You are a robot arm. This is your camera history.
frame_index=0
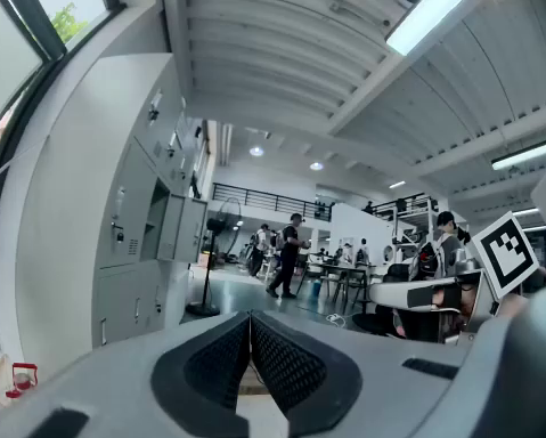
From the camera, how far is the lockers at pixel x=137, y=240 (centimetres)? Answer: 59 cm.
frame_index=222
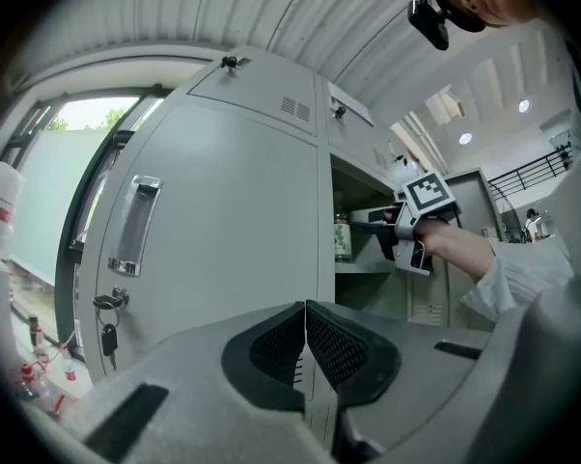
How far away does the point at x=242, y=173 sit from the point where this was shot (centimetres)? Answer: 18 cm.
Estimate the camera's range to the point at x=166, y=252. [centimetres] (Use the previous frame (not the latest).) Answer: 90 cm.
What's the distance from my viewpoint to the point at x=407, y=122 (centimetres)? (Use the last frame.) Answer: 271 cm.
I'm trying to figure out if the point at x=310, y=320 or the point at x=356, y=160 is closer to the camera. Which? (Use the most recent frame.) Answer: The point at x=310, y=320.
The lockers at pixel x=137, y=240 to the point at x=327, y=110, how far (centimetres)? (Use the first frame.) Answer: 249 cm.
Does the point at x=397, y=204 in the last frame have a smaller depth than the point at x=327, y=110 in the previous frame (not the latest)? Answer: Yes.
